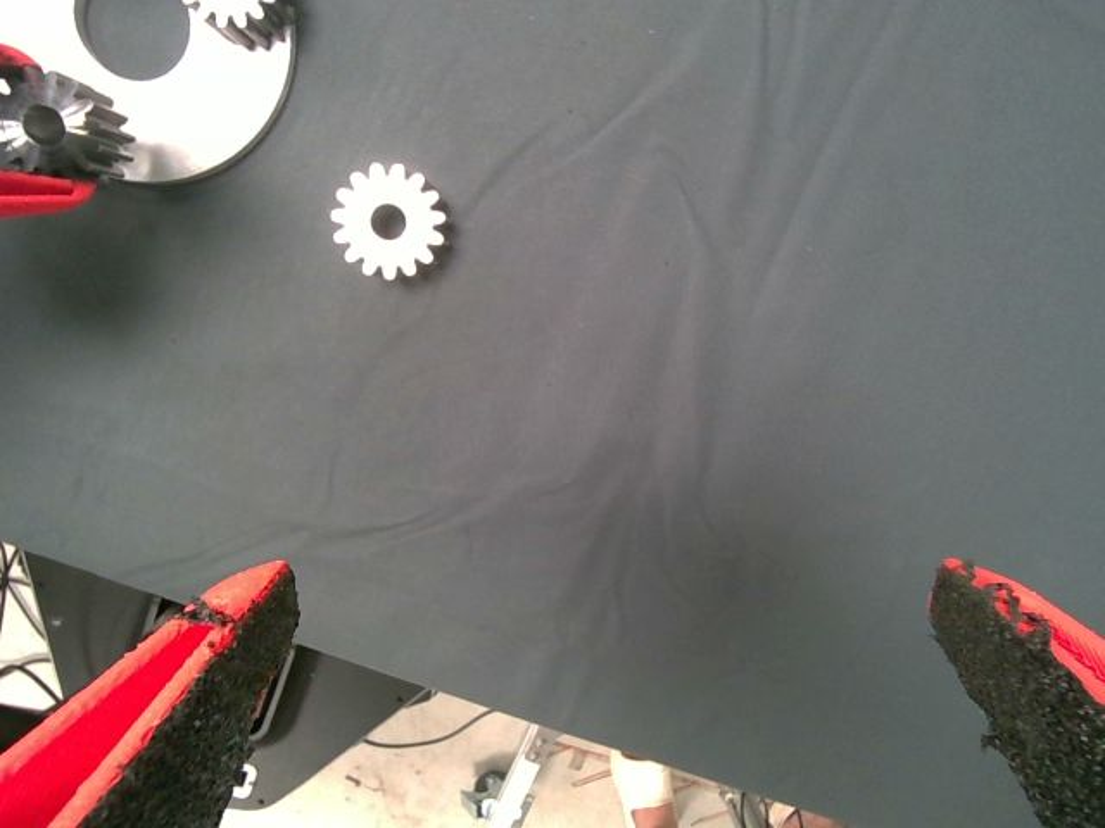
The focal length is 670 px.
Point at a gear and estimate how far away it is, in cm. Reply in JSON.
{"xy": [389, 219], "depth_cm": 31.8}
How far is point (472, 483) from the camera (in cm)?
35.9
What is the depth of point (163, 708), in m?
0.067
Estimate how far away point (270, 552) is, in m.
0.358
